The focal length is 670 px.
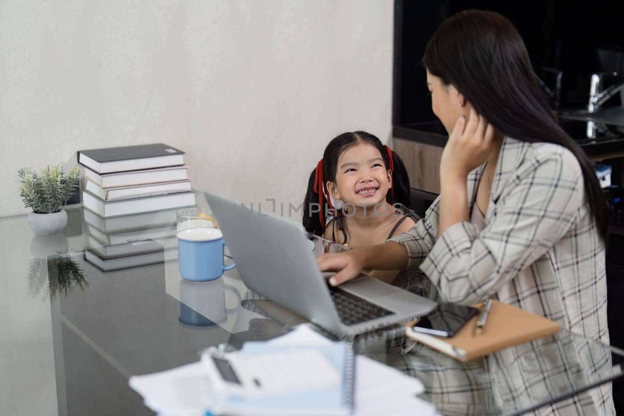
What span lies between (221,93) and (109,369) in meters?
1.02

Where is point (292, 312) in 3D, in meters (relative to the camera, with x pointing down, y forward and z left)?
(0.18, 1.18, 0.03)

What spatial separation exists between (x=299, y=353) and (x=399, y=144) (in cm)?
201

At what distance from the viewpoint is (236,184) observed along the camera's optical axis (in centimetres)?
244

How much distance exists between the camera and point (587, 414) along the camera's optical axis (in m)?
1.11

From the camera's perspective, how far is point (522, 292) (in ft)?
3.86

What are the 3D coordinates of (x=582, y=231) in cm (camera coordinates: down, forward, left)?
(4, 118, -47)

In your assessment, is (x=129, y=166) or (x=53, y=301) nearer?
(x=53, y=301)

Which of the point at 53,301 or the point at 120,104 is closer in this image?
the point at 53,301

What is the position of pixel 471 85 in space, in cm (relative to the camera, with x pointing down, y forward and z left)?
(-21, 114, -27)

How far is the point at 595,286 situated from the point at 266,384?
0.74 metres

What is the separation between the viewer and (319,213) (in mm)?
1965

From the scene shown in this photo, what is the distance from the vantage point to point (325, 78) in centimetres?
254

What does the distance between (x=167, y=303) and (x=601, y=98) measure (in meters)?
2.39

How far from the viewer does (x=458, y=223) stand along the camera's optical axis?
46.1 inches

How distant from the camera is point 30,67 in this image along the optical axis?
1.96 meters

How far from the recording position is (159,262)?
5.01 feet

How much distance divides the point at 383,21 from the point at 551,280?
1698mm

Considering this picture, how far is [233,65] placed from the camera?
2338 mm

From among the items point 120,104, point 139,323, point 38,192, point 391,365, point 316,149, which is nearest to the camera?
point 391,365

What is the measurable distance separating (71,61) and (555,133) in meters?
1.48

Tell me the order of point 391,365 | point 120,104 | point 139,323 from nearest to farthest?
point 391,365 → point 139,323 → point 120,104

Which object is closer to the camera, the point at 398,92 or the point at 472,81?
the point at 472,81
